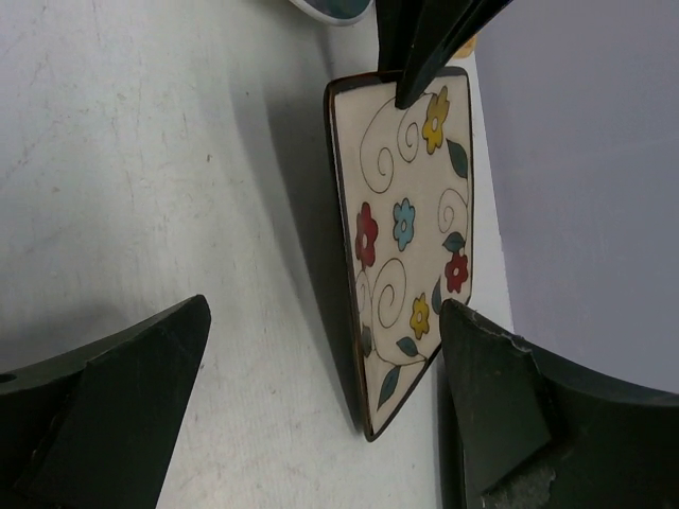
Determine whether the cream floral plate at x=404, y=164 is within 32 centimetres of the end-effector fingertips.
Yep

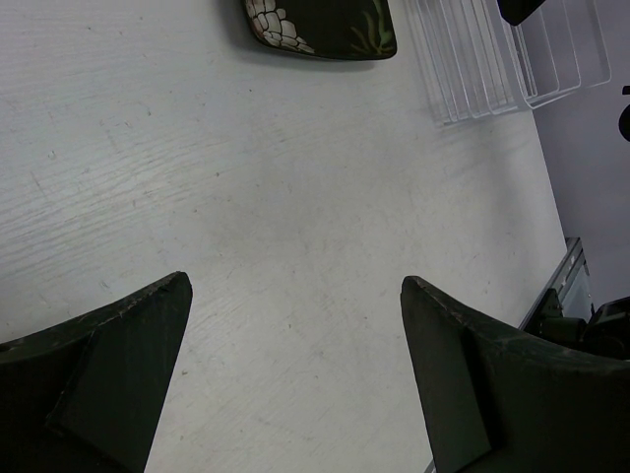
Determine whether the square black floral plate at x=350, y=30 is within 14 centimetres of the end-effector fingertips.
Nope

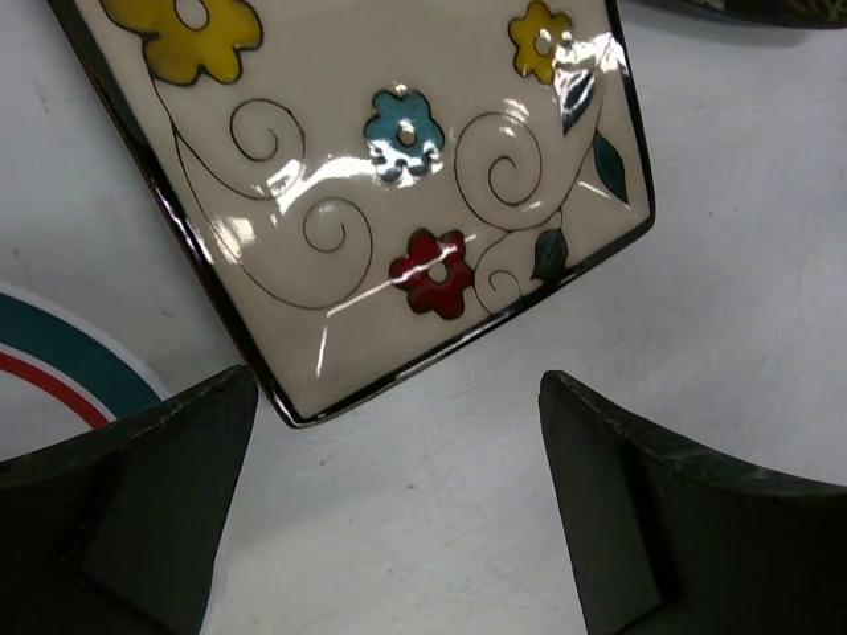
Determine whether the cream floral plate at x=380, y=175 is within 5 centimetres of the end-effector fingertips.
Nope

